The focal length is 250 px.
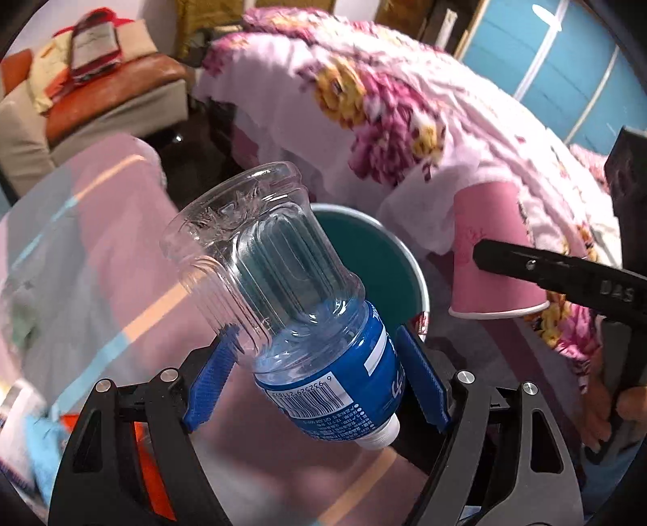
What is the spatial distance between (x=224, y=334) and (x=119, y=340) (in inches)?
5.25

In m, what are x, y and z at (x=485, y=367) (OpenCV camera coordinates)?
(0.328, 0.202, 0.375)

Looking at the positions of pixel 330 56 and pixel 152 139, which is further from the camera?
pixel 152 139

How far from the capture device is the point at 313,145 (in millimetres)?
399

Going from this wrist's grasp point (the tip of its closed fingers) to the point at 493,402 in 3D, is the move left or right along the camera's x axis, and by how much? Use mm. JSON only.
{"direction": "right", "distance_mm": 58}

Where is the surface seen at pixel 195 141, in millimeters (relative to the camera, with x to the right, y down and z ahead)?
(-605, -608, 1026)

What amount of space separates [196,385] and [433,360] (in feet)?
0.280

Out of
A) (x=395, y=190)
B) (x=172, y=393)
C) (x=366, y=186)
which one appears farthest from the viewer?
(x=366, y=186)

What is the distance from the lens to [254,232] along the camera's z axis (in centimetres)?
8.4

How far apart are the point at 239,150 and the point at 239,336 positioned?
64.4 cm

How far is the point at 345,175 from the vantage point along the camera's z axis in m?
0.363

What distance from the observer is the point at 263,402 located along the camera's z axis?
0.151 metres

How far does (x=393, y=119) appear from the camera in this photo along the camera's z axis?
290mm

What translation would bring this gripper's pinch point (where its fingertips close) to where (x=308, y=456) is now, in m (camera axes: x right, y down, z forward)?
(-0.006, 0.100, 0.005)

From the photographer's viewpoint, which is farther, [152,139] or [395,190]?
[152,139]

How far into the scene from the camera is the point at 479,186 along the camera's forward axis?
131 mm

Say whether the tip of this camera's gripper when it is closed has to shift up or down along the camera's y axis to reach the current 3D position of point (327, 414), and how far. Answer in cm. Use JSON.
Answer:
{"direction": "down", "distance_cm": 2.4}

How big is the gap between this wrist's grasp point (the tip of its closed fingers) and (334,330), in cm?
4.5

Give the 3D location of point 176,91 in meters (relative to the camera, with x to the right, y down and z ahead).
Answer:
(-0.577, -0.710, 0.721)

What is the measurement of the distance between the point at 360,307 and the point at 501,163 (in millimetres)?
331

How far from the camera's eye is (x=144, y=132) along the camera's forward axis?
753mm

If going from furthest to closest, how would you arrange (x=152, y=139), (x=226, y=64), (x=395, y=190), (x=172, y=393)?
(x=152, y=139) > (x=226, y=64) > (x=395, y=190) > (x=172, y=393)

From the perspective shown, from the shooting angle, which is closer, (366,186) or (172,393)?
(172,393)

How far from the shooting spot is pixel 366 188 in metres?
0.368

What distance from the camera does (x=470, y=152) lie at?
0.253m

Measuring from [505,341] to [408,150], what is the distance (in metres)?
0.350

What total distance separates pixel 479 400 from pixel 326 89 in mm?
423
